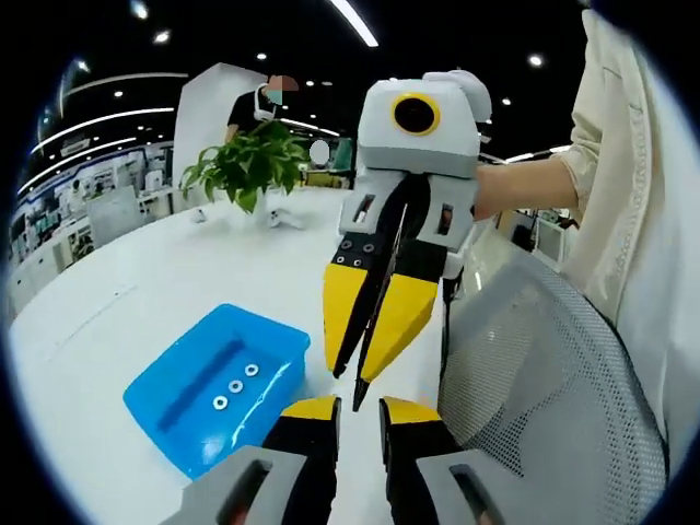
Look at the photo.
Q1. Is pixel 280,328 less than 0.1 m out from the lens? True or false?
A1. false

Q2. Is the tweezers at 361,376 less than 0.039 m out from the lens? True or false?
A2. false

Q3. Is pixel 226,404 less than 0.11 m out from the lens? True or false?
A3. false

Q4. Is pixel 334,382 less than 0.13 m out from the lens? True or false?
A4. false

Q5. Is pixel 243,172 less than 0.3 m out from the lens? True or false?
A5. false

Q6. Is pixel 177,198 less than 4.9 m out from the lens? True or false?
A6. true

